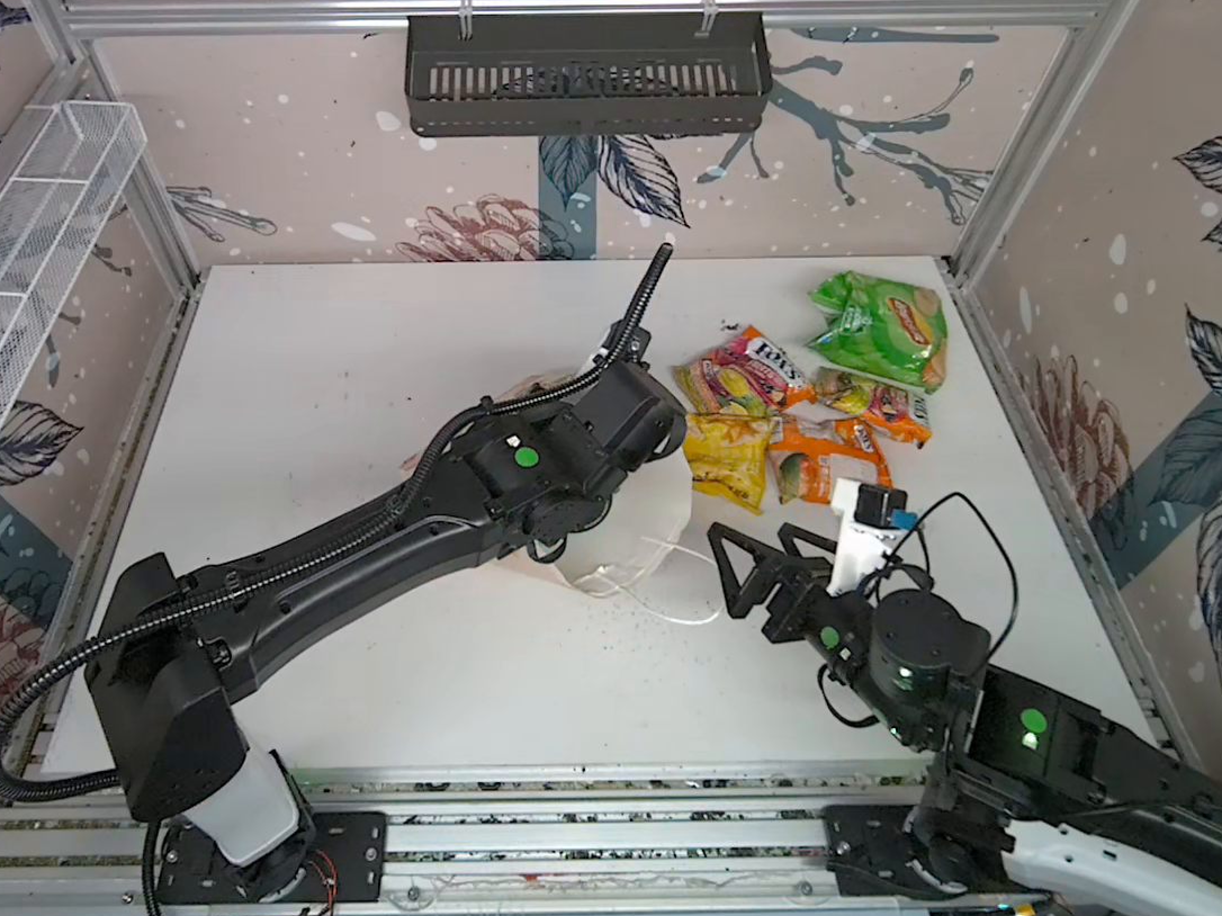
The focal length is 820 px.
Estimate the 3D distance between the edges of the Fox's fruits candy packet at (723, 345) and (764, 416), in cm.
11.5
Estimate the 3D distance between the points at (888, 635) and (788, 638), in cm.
12.4
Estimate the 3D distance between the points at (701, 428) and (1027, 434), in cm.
47.7
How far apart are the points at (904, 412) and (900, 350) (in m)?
0.108
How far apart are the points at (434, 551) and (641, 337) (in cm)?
27.0
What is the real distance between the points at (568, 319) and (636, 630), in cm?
44.8
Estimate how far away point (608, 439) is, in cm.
55.8
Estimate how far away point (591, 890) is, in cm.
72.8
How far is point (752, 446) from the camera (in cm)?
96.2
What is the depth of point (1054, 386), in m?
1.060
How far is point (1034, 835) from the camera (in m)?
0.619
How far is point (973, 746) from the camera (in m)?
0.555
